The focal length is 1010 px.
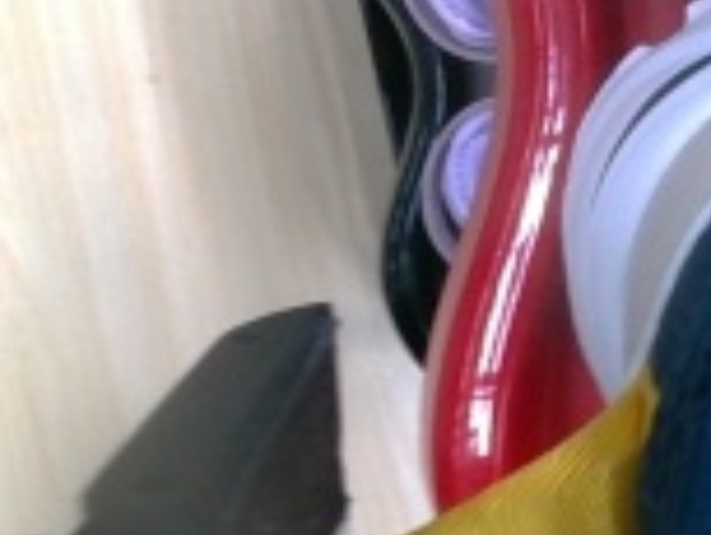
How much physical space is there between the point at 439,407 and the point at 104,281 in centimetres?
33.6

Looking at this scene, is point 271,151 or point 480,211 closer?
point 480,211

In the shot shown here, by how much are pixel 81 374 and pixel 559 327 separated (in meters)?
0.361

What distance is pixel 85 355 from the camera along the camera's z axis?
48.4cm

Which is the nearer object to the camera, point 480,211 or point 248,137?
point 480,211

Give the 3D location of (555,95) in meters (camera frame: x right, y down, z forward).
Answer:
(0.031, -0.026, 0.152)

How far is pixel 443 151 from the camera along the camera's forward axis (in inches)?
13.95

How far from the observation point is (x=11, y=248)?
478 millimetres

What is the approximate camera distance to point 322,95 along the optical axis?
46.7 centimetres

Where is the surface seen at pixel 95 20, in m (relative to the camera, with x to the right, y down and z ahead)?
(-0.107, -0.104, 0.464)

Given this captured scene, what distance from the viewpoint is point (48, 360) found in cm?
48.5

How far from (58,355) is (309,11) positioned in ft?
0.623

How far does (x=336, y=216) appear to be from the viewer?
47.5 centimetres

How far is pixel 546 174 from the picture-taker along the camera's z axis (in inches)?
6.10

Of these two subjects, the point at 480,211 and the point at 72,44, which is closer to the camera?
the point at 480,211

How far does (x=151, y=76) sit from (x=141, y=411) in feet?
0.493

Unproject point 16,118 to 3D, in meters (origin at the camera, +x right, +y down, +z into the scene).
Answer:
(-0.141, -0.063, 0.471)

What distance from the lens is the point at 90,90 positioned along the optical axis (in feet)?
1.537

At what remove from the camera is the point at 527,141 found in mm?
156

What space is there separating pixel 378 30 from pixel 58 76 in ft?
0.452
